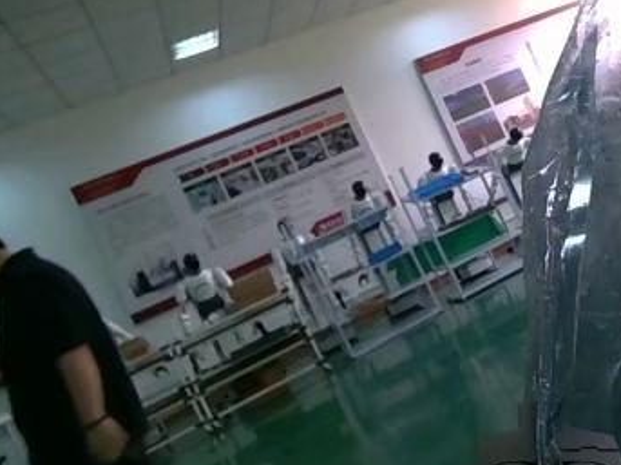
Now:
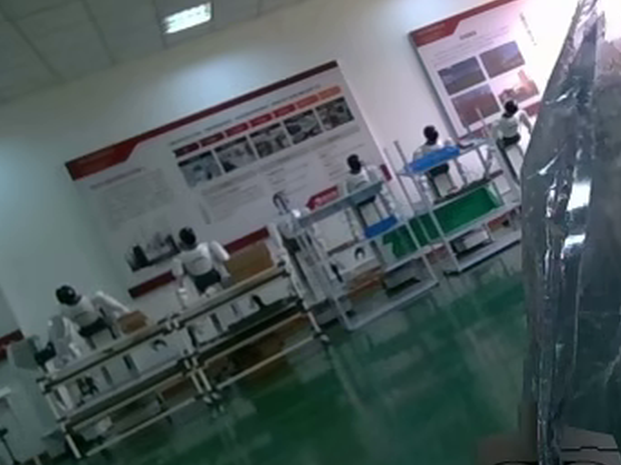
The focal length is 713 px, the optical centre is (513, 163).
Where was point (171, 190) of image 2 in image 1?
[175, 216]
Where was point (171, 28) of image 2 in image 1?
[179, 54]
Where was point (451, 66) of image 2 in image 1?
[456, 92]
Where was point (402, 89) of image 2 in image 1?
[408, 116]
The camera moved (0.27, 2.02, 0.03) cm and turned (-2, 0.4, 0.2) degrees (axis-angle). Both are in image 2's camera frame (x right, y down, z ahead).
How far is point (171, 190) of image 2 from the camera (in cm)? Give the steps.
Match in image 1: (175, 216)
Lens distortion: small
With the camera's turn undone = (175, 216) rotated by (2, -0.4, -0.2) degrees = (170, 192)
Shift in y = 192 − 190 = 2 px, too small to triangulate
Depth ≈ 756.1 cm
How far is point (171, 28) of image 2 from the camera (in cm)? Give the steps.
Match in image 1: (179, 54)
Lens distortion: small
With the camera's turn undone = (179, 54) rotated by (2, -0.4, -0.2) degrees = (170, 29)
Shift in x = 170 − 171 = -1 px, too small to triangulate
Depth ≈ 740.2 cm
